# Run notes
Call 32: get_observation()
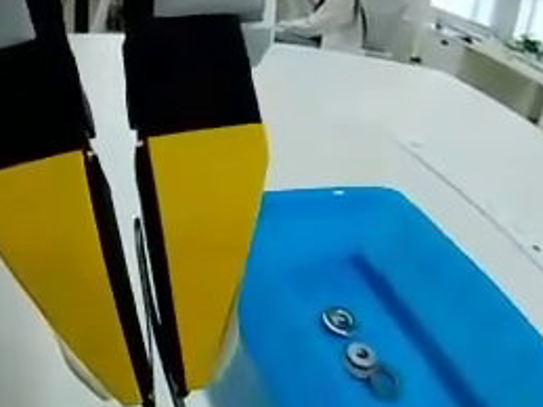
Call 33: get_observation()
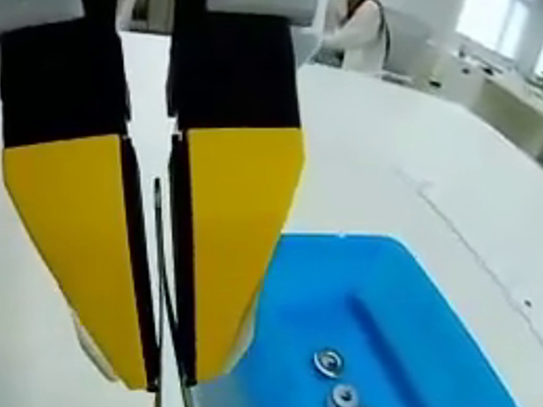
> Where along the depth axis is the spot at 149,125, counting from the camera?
43.3 cm
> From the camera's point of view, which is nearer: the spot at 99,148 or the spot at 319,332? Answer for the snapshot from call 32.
the spot at 319,332
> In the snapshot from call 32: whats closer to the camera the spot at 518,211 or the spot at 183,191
the spot at 183,191
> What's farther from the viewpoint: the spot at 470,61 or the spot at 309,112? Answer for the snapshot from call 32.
the spot at 470,61
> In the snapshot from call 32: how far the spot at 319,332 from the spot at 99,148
24.0 cm
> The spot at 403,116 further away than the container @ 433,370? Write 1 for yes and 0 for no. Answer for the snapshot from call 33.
1
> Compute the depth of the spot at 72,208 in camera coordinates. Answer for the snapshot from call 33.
6.8 cm
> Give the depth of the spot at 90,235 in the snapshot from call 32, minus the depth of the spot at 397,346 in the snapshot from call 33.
-19.2 cm
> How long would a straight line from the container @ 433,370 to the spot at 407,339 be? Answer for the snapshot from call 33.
2.7 cm
